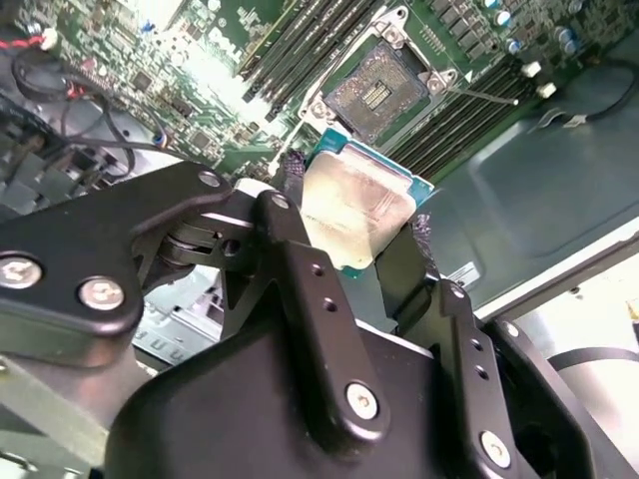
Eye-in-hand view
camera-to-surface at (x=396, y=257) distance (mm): 147
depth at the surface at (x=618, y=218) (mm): 189
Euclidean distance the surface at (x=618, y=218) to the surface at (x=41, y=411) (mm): 231
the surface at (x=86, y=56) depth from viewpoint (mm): 282
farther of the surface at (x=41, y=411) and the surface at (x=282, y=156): surface at (x=282, y=156)
